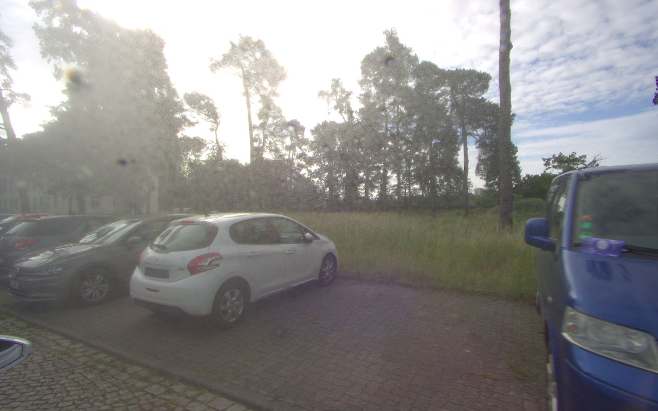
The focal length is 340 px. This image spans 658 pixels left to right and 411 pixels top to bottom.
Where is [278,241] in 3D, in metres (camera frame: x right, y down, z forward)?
(-0.82, 0.46, 5.43)

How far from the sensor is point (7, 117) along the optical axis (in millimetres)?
29995

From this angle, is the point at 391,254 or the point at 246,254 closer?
the point at 246,254

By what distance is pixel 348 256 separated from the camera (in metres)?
8.46

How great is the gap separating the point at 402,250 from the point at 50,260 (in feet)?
23.7

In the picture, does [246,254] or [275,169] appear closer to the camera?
[246,254]

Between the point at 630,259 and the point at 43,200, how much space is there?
3405 inches

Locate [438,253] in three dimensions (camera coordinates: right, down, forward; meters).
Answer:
(2.87, 1.07, 8.86)

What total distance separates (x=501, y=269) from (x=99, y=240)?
8109mm

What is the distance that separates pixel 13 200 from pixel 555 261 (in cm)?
10015

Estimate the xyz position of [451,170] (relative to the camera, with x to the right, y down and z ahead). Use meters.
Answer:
(18.61, -6.08, 51.12)

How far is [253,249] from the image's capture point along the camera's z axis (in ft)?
16.1

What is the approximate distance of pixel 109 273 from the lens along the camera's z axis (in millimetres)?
5813

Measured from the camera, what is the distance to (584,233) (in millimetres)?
2440

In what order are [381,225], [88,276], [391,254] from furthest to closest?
[381,225]
[391,254]
[88,276]

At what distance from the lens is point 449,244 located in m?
10.2

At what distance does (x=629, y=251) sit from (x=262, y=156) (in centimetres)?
6126

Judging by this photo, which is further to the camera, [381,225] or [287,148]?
[287,148]

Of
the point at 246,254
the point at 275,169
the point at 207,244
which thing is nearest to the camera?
the point at 207,244

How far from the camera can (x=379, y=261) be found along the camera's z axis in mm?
7693

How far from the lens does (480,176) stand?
43.8 m

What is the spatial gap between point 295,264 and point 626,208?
169 inches

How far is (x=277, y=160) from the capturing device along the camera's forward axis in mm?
64432
